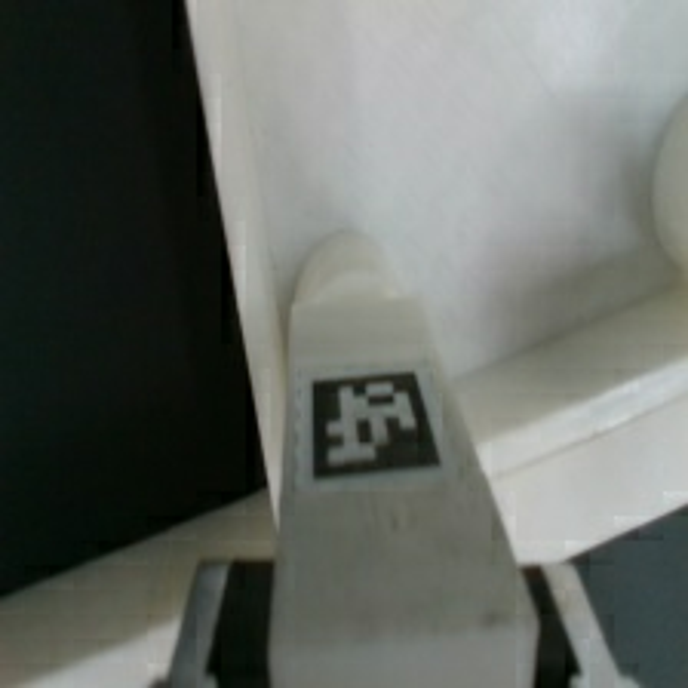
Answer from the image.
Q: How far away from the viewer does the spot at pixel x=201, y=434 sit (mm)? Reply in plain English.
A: Looking through the camera, the spot at pixel x=201, y=434 is about 152 mm away.
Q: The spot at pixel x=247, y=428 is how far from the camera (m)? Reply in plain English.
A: The spot at pixel x=247, y=428 has a depth from the camera of 0.153 m.
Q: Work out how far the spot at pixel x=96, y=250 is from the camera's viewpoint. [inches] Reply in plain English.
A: The spot at pixel x=96, y=250 sits 5.4 in from the camera.
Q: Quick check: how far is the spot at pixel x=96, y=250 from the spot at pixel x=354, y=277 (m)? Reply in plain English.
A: distance from the spot at pixel x=96, y=250 to the spot at pixel x=354, y=277 is roughly 0.075 m
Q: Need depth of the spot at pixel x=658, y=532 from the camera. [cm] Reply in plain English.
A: The camera is separated from the spot at pixel x=658, y=532 by 18.0 cm.
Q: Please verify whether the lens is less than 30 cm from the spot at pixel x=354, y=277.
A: Yes
